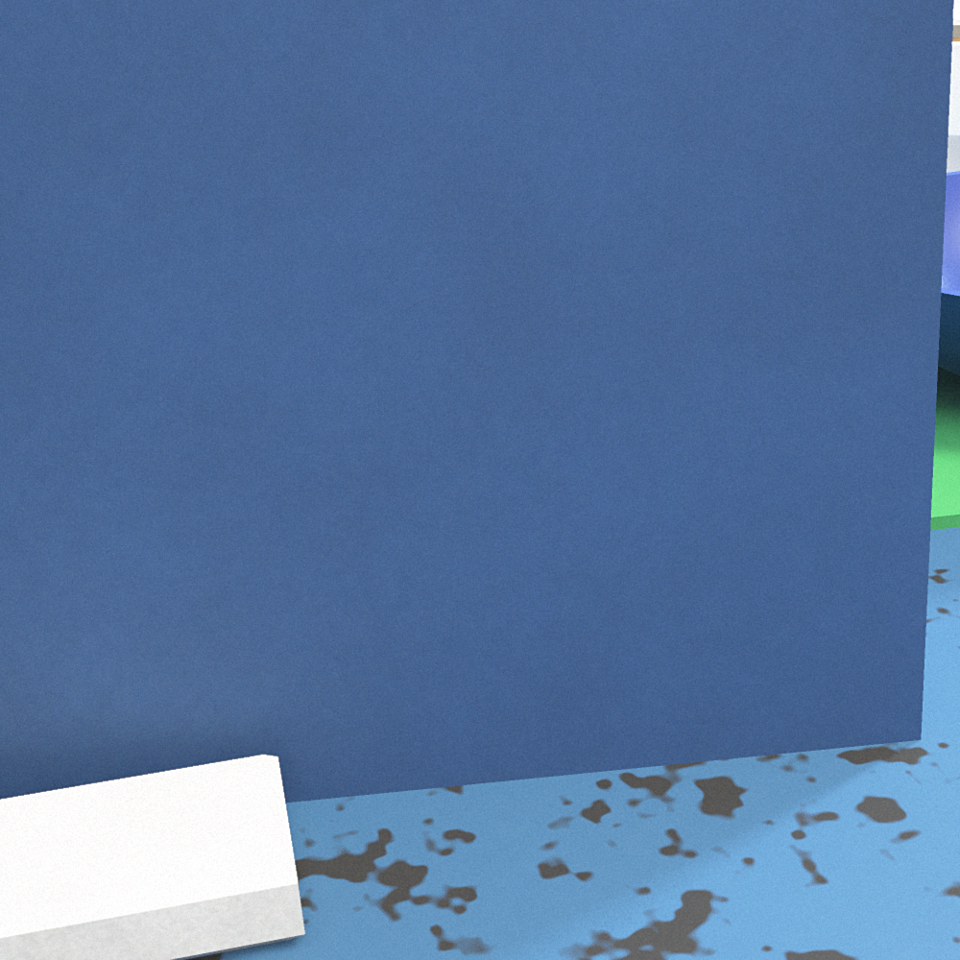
Input: what is distance between pixel column 487, row 215 and pixel column 656, row 261
[meters]
Output: 0.023
Input: what is distance between pixel column 245, row 154 and pixel column 657, row 48
[meters]
Output: 0.053
Input: what is distance between pixel column 82, row 234 and pixel column 883, row 70
[meters]
Output: 0.103
